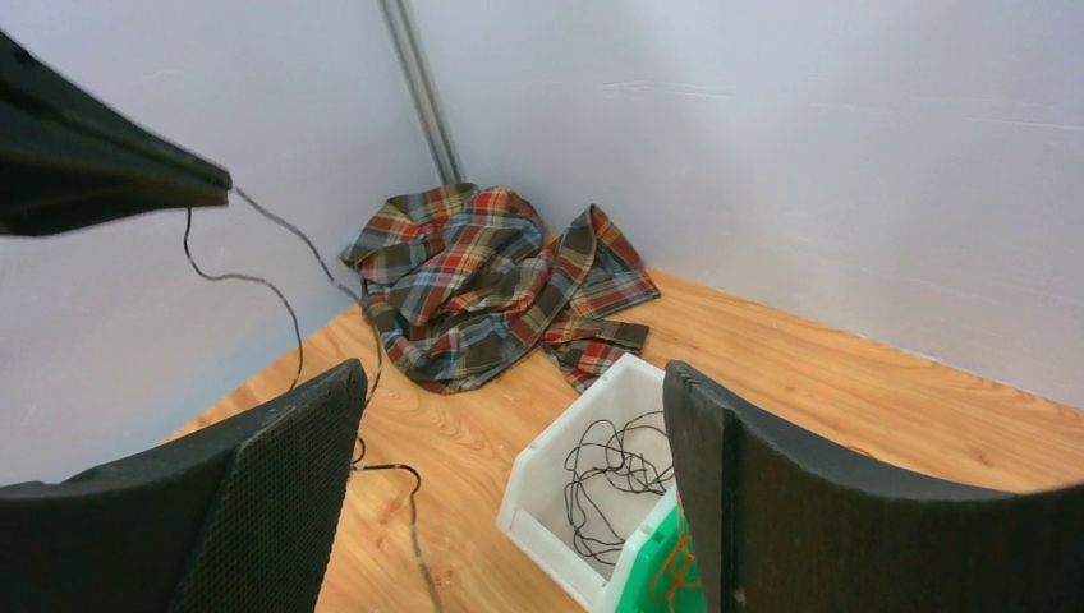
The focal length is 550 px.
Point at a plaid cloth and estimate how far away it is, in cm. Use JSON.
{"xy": [480, 293], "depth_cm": 68.2}
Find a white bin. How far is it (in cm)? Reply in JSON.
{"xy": [623, 396], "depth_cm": 49.5}
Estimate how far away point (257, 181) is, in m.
0.687
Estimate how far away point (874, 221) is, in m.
0.476
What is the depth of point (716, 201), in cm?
57.8
